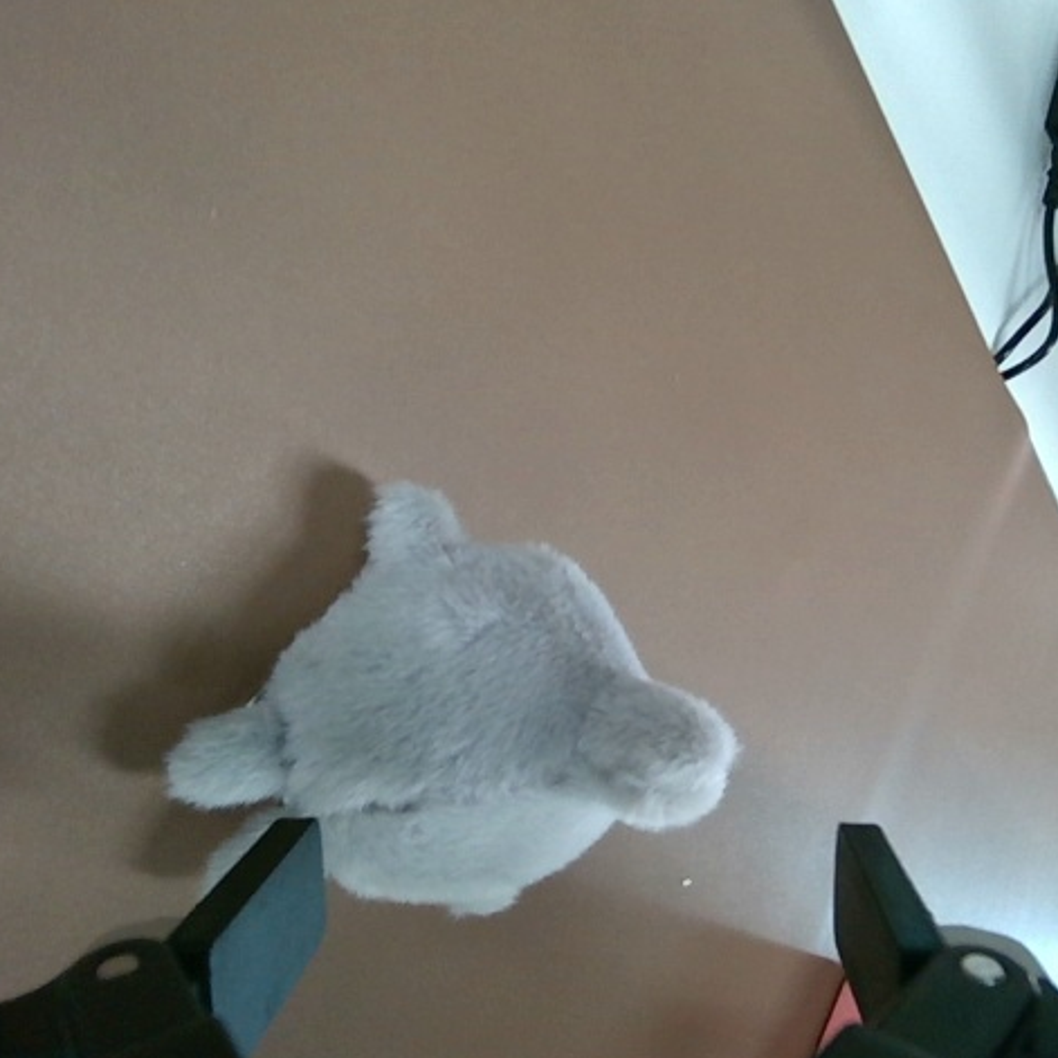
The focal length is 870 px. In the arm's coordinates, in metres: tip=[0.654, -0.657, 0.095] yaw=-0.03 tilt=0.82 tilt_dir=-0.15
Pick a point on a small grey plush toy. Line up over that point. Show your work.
Small grey plush toy: pixel (470, 719)
Where the gripper would land: (455, 807)
Error right in the picture ≈ 0.006 m
Error up in the picture ≈ 0.018 m
Picture right, in the arm's axes = (cos(yaw), sin(yaw)) = (cos(-0.03), sin(-0.03)) = (1.000, -0.030)
Picture up, in the arm's axes = (-sin(yaw), cos(yaw)) = (0.030, 1.000)
Move = error right × picture right + error up × picture up = 0.006 × (1.000, -0.030) + 0.018 × (0.030, 1.000) = (0.007, 0.018) m
Goal = tip + move = (0.654, -0.657) + (0.007, 0.018) = (0.661, -0.639) m
Length of the move = √(0.007² + 0.018²) = 0.019 m
Lined up to begin with (within 0.02 m)? 0.019 < 0.02, so yes
